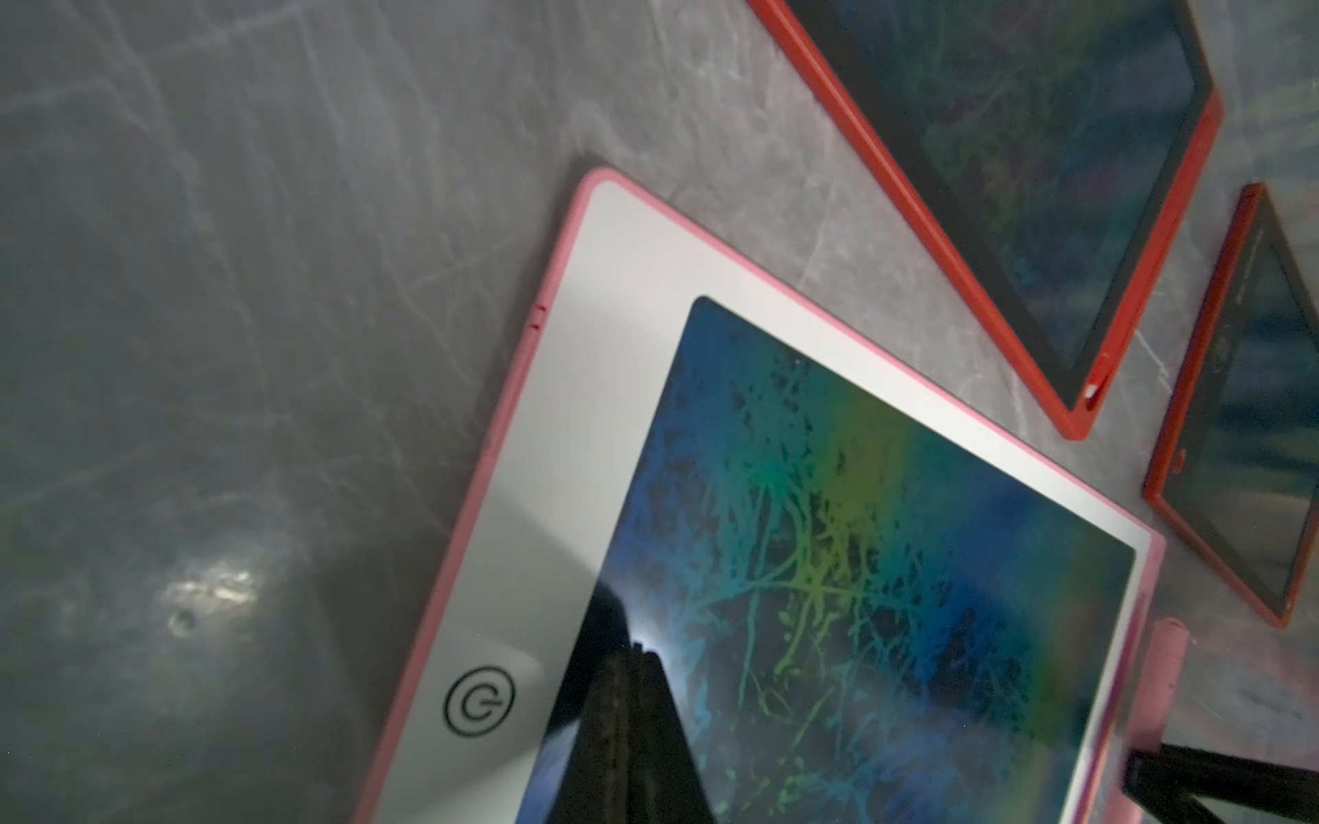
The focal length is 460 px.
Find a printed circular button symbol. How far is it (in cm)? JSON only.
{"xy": [478, 702], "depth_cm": 8.4}
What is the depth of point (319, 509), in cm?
7.4
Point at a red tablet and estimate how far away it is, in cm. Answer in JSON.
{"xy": [1028, 121], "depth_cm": 12.8}
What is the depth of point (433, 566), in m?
0.080
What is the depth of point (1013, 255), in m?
0.131
